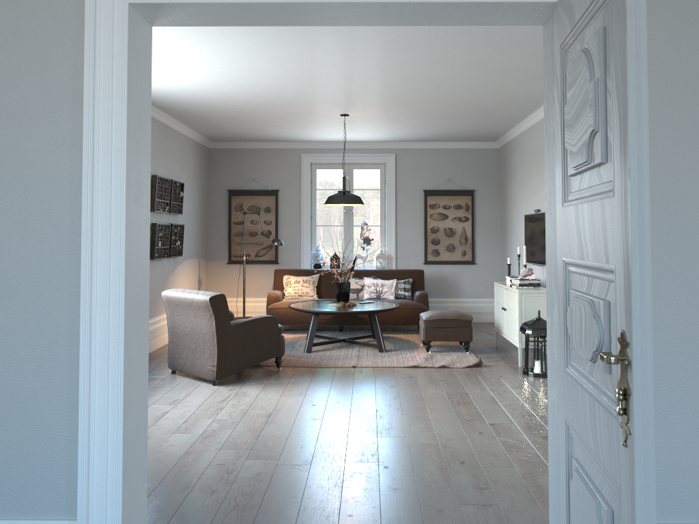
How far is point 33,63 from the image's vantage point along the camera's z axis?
2.02m

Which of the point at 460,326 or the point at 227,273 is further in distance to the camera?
the point at 227,273

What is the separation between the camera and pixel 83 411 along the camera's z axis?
1998 millimetres

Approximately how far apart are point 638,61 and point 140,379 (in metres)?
1.84

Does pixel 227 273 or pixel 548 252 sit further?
pixel 227 273

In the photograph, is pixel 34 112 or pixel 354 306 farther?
pixel 354 306

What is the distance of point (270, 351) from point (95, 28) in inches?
160

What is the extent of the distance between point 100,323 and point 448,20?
158cm

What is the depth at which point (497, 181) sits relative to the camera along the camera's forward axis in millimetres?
9131

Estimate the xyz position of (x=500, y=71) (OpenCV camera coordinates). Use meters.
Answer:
(1.29, -1.60, 5.17)

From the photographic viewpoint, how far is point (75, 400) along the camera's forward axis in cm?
204

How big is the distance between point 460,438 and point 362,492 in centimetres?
104

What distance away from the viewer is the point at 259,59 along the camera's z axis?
192 inches

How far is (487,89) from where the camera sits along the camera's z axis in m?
5.80

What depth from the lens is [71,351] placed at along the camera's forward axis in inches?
80.3

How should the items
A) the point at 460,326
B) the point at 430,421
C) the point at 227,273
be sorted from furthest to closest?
1. the point at 227,273
2. the point at 460,326
3. the point at 430,421

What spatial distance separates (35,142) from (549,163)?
1760 mm

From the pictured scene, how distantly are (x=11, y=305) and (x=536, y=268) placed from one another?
616 cm

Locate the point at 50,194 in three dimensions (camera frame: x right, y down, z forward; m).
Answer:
(-1.00, -0.21, 2.03)

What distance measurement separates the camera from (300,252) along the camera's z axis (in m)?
9.26

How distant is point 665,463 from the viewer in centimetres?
199

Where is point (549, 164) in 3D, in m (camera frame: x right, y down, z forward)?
(0.70, -0.33, 2.12)

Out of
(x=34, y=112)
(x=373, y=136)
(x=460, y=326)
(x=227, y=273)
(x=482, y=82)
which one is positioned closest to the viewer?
(x=34, y=112)
